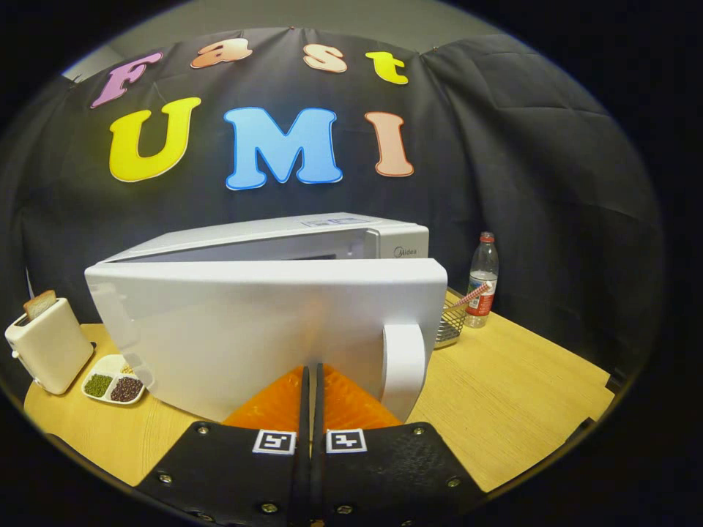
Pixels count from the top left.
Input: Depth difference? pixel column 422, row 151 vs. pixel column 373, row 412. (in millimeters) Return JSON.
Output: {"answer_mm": 700}
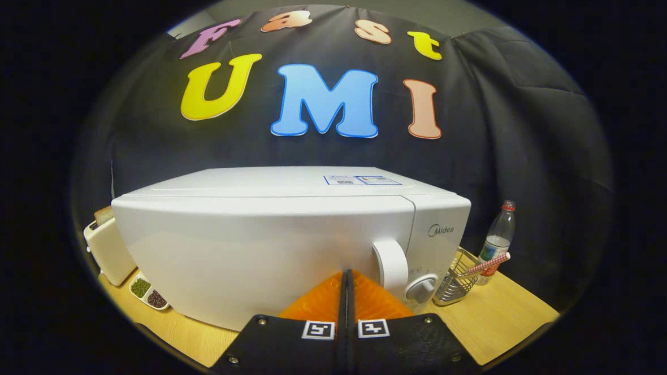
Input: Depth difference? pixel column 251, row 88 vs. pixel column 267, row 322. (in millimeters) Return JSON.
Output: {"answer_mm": 431}
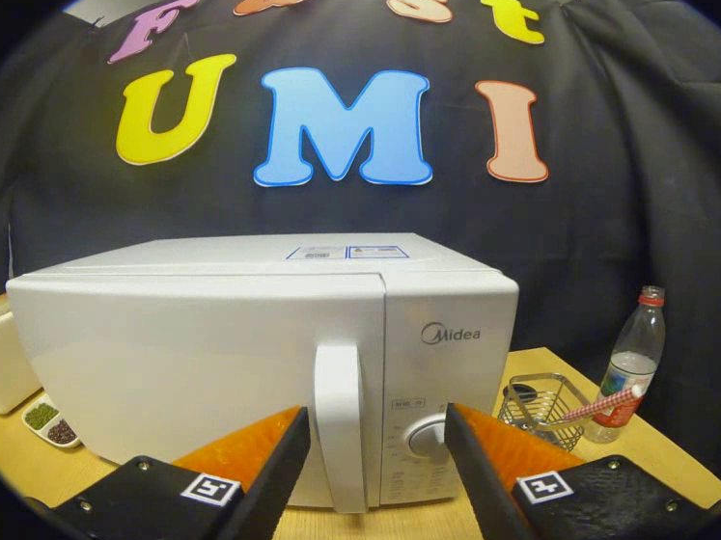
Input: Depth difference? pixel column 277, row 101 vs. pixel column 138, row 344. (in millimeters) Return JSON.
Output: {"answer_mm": 413}
